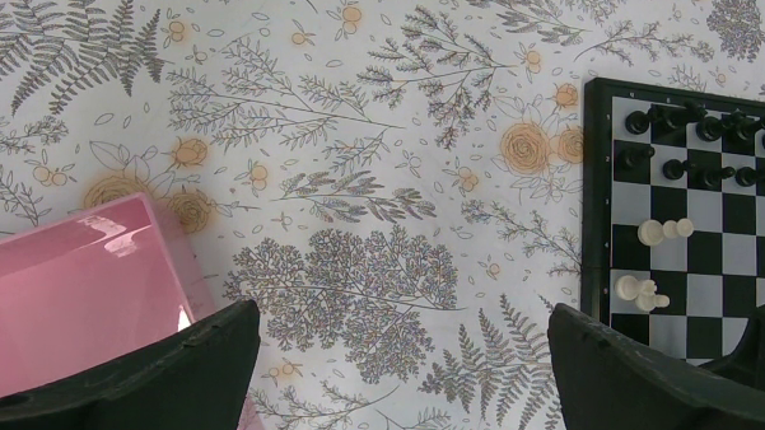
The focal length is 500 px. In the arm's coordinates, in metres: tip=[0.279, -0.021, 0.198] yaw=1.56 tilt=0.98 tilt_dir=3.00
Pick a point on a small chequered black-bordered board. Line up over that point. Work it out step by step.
Small chequered black-bordered board: pixel (593, 220)
Going straight down, the gripper lands at: (345, 307)
Error right in the image ≈ 0.176 m
Error up in the image ≈ 0.065 m
Image right, in the arm's axes = (cos(yaw), sin(yaw)) = (cos(1.56), sin(1.56)) = (0.011, 1.000)
Image up, in the arm's axes = (-sin(yaw), cos(yaw)) = (-1.000, 0.011)
Move = error right × image right + error up × image up = 0.176 × (0.011, 1.000) + 0.065 × (-1.000, 0.011) = (-0.063, 0.177) m
Goal = tip + move = (0.279, -0.021) + (-0.063, 0.177) = (0.216, 0.156) m
Length of the move = √((-0.063)² + 0.177²) = 0.188 m
Lined up before the move (within 0.02 m)? 0.188 ≥ 0.02, so no
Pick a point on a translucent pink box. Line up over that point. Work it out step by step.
Translucent pink box: pixel (87, 284)
Going straight down, the gripper lands at: (345, 307)
Error right in the image ≈ -0.158 m
Error up in the image ≈ 0.011 m
Image right, in the arm's axes = (cos(yaw), sin(yaw)) = (cos(1.56), sin(1.56)) = (0.011, 1.000)
Image up, in the arm's axes = (-sin(yaw), cos(yaw)) = (-1.000, 0.011)
Move = error right × image right + error up × image up = -0.158 × (0.011, 1.000) + 0.011 × (-1.000, 0.011) = (-0.013, -0.158) m
Goal = tip + move = (0.279, -0.021) + (-0.013, -0.158) = (0.266, -0.179) m
Length of the move = √((-0.013)² + (-0.158)²) = 0.159 m
Lined up before the move (within 0.02 m)? 0.159 ≥ 0.02, so no
